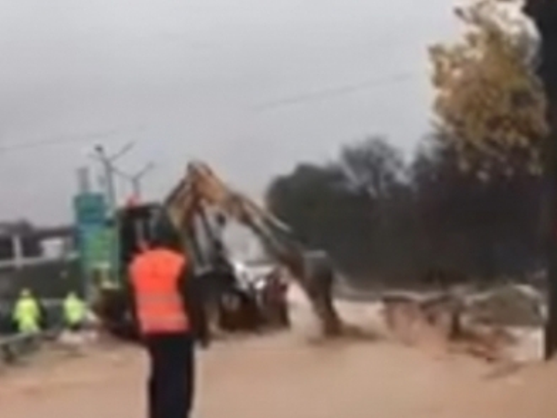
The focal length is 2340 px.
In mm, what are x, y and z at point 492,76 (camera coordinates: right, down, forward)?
(3043, -1890, 33370)

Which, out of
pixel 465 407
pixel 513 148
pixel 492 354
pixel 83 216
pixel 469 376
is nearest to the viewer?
pixel 465 407

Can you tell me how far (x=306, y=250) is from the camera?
41517mm

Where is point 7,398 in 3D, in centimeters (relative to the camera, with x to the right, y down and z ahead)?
(-315, 221, 2709)

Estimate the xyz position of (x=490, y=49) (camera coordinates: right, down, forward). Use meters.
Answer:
(2.97, -2.24, 32.84)

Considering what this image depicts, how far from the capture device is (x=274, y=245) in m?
40.9

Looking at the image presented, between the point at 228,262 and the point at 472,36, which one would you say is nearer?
the point at 472,36

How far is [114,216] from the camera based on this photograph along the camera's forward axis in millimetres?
53962

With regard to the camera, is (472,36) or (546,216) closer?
(546,216)

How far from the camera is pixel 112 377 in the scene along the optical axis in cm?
3025

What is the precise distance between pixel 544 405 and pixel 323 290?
21.5 meters

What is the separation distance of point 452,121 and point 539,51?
9846mm

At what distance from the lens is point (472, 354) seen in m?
28.4

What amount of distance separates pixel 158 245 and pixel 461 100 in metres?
17.2

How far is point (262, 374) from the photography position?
2700 cm

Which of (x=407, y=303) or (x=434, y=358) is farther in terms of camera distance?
(x=407, y=303)

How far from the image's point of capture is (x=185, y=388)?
16.6 meters

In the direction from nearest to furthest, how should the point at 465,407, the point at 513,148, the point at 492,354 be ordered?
1. the point at 465,407
2. the point at 492,354
3. the point at 513,148

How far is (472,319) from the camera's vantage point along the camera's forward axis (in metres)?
38.4

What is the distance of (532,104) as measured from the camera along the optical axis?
3410cm

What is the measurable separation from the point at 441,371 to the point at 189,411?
301 inches

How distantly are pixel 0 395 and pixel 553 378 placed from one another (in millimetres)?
9315

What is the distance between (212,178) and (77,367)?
26.7 ft
